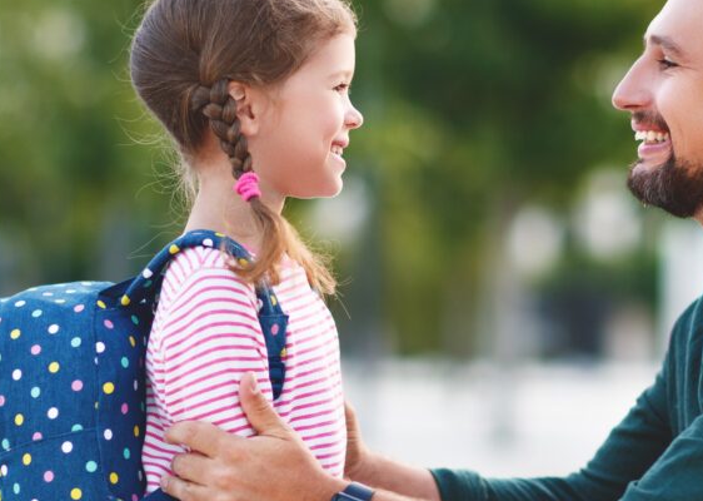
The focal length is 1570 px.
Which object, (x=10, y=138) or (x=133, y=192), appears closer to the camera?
(x=133, y=192)

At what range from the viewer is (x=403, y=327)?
5420 cm

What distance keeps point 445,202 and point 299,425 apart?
18.4 meters

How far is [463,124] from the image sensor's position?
16.8 m

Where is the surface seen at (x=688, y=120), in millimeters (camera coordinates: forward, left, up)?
(2720, -585, 225)

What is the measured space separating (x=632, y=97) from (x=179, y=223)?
0.87 metres

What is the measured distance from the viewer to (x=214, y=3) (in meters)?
2.48

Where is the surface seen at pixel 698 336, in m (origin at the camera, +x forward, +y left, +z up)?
(2.86, -0.64, -0.16)

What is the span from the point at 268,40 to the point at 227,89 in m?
0.10

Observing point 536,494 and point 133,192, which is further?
point 133,192

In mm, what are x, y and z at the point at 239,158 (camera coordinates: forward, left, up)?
(2462, 173, 142)

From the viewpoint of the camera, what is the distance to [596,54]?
55.6 ft

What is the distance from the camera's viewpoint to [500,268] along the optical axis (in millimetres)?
18738

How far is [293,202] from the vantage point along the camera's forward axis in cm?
1836

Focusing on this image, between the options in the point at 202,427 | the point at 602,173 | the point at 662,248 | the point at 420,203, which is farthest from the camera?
the point at 662,248

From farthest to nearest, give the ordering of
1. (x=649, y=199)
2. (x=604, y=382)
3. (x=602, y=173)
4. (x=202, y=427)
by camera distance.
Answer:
(x=604, y=382), (x=602, y=173), (x=649, y=199), (x=202, y=427)

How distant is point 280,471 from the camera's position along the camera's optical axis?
2.28 metres

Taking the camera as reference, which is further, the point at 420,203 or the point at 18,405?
the point at 420,203

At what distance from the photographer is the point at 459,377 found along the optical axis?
32.8 metres

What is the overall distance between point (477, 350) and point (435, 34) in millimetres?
28286

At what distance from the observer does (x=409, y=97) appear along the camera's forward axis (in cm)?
1676

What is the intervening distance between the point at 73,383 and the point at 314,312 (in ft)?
1.30

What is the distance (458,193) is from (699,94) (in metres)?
18.1
